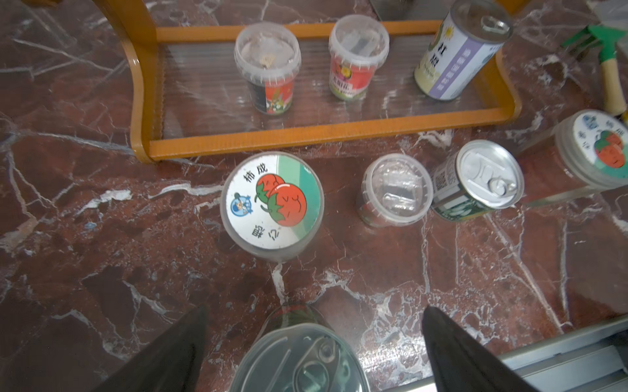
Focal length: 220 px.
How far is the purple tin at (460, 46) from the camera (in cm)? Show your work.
True span ≈ 6.9 cm
Opposite edges: (439, 28), (483, 67)
Span in the image = √((483 - 439)² + (67 - 28)²) = 59 px
Distance from the camera = focal length · true span / span in the image = 220 · 6.9 / 59 = 25.7 cm
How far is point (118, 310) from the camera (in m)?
0.215
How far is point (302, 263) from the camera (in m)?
0.247
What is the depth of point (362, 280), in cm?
24.8
